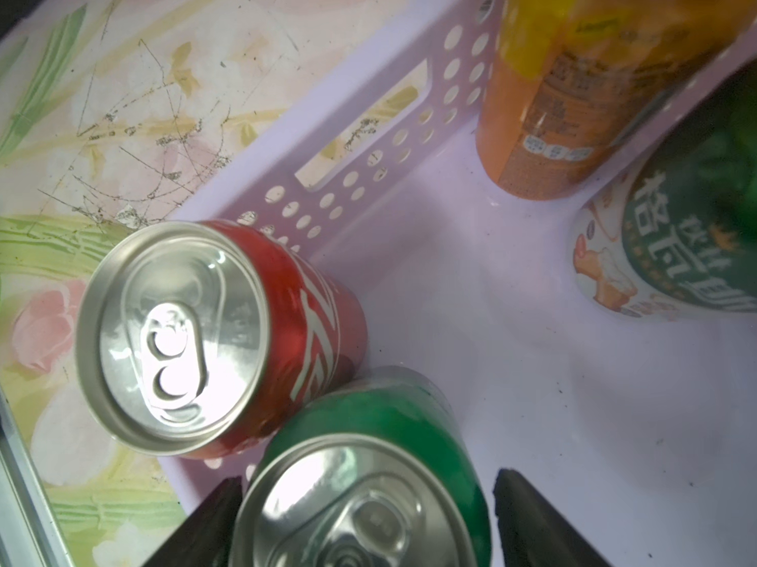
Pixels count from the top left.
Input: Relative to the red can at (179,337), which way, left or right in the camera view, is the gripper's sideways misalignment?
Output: Right.
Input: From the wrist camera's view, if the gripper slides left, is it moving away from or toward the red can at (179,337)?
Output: Toward.
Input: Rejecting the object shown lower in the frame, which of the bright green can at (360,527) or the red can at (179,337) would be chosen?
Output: The red can.
